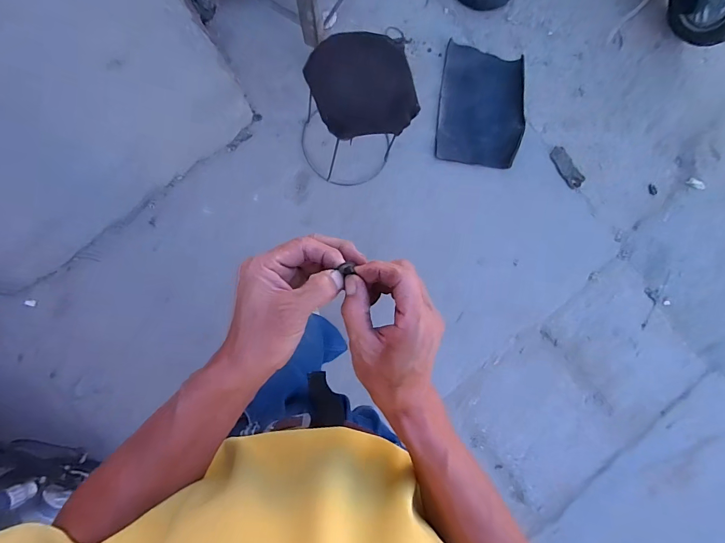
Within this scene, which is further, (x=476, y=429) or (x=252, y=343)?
(x=476, y=429)

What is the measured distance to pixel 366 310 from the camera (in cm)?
31.3

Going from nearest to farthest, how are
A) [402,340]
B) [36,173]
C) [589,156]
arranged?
[402,340] < [36,173] < [589,156]

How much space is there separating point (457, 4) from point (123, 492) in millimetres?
1789

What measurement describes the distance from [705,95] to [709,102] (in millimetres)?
37

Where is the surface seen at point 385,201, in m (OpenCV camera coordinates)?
(0.089, -0.269, 1.461)

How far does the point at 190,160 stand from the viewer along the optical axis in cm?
145.0

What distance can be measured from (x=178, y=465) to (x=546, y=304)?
1.463m

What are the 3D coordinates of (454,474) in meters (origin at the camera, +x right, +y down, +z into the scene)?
(0.081, 0.180, 0.335)

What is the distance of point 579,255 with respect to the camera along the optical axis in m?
1.510

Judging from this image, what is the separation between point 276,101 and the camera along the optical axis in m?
1.493

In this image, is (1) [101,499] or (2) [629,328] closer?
(1) [101,499]

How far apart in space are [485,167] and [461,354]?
2.383 ft

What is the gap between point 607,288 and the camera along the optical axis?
151.2 cm

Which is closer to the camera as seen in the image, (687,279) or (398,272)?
(398,272)

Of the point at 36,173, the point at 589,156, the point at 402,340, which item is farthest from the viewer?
the point at 589,156

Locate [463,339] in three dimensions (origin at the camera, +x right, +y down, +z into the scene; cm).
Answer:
(38.3, 25.7, 143.9)

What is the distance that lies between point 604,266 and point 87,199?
1984 mm

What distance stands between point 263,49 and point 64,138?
785 mm

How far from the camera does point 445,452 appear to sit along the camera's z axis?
1.097 ft

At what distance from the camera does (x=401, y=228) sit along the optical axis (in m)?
1.479

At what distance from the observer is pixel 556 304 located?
1493 millimetres

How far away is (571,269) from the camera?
150.4 cm
